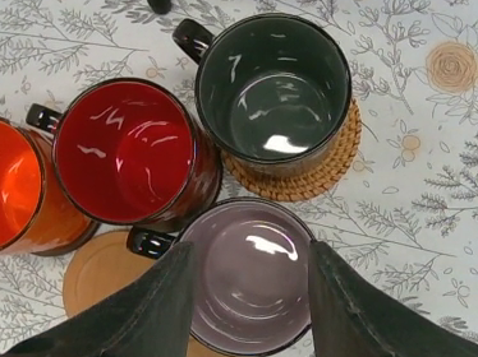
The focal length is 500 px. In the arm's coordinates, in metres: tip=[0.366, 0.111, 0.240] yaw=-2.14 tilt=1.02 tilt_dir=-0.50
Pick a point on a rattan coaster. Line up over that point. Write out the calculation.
Rattan coaster: pixel (302, 188)
Spot straight below the gripper: (288, 258)
Error right in the image ≈ 0.011 m
Error up in the image ≈ 0.051 m
Image right, in the arm's axes = (cos(yaw), sin(yaw)) = (cos(-2.14), sin(-2.14)) = (-0.539, -0.842)
Image up, in the arm's axes = (-sin(yaw), cos(yaw)) = (0.842, -0.539)
Move = error right × image right + error up × image up = 0.011 × (-0.539, -0.842) + 0.051 × (0.842, -0.539) = (0.037, -0.037) m
New position = tip + move = (0.366, 0.111) + (0.037, -0.037) = (0.403, 0.074) m
Length of the move = √(0.037² + (-0.037)²) = 0.052 m
Lined up to begin with (within 0.02 m)? 0.052 ≥ 0.02, so no
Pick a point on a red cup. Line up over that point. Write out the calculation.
Red cup: pixel (137, 162)
Spot straight below the gripper: (288, 258)
Error right in the image ≈ -0.112 m
Error up in the image ≈ 0.071 m
Image right, in the arm's axes = (cos(yaw), sin(yaw)) = (cos(-2.14), sin(-2.14)) = (-0.539, -0.842)
Image up, in the arm's axes = (-sin(yaw), cos(yaw)) = (0.842, -0.539)
Move = error right × image right + error up × image up = -0.112 × (-0.539, -0.842) + 0.071 × (0.842, -0.539) = (0.120, 0.056) m
New position = tip + move = (0.366, 0.111) + (0.120, 0.056) = (0.486, 0.167) m
Length of the move = √(0.120² + 0.056²) = 0.132 m
Lined up to begin with (within 0.02 m)? 0.132 ≥ 0.02, so no
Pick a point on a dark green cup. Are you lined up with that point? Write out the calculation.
Dark green cup: pixel (274, 83)
Spot straight below the gripper: (288, 258)
Error right in the image ≈ -0.008 m
Error up in the image ≈ 0.126 m
Image right, in the arm's axes = (cos(yaw), sin(yaw)) = (cos(-2.14), sin(-2.14)) = (-0.539, -0.842)
Image up, in the arm's axes = (-sin(yaw), cos(yaw)) = (0.842, -0.539)
Move = error right × image right + error up × image up = -0.008 × (-0.539, -0.842) + 0.126 × (0.842, -0.539) = (0.110, -0.061) m
New position = tip + move = (0.366, 0.111) + (0.110, -0.061) = (0.476, 0.050) m
Length of the move = √(0.110² + (-0.061)²) = 0.126 m
Lined up (within 0.02 m)? 0.126 ≥ 0.02, so no
